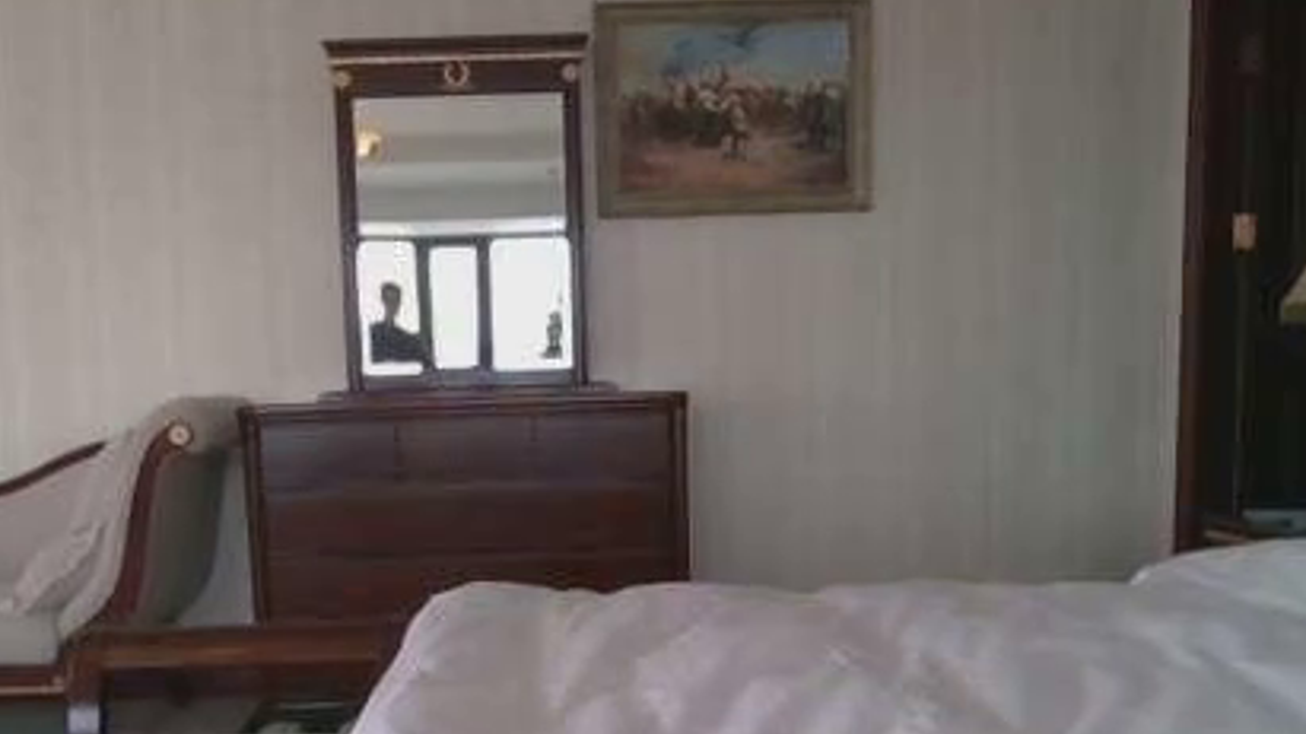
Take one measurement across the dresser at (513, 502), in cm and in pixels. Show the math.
Physical span ≈ 112.2 cm
Edges: (248, 510), (683, 497)
Apparent span = √((683 - 248)² + (510 - 497)²) = 435 px
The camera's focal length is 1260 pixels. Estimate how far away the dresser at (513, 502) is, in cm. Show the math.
Distance = focal length · physical span / apparent span = 1260 · 112.2 / 435 = 325.0 cm
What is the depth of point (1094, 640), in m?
1.373
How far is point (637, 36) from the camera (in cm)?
356.6
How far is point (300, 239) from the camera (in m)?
3.600
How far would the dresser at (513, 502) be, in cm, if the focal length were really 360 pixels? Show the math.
Distance = focal length · physical span / apparent span = 360 · 112.2 / 435 = 92.9 cm
